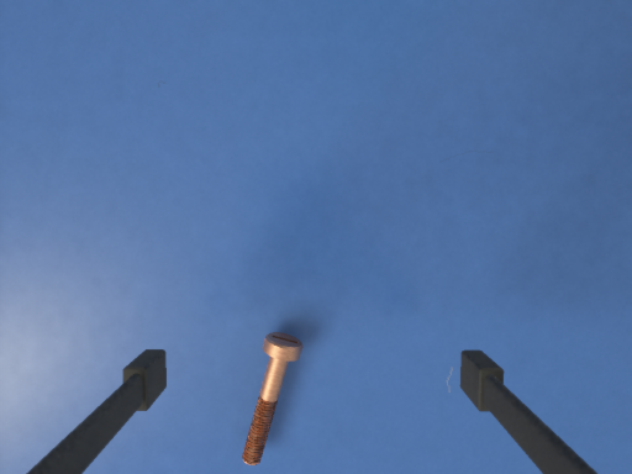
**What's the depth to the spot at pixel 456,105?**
I'd estimate 156 millimetres.

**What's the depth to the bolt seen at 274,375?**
I'd estimate 152 millimetres.

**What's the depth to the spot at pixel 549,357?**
I'd estimate 167 millimetres.

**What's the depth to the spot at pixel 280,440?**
I'd estimate 166 millimetres.

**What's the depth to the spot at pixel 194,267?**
I'd estimate 158 millimetres.

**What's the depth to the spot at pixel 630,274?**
I'd estimate 165 millimetres.

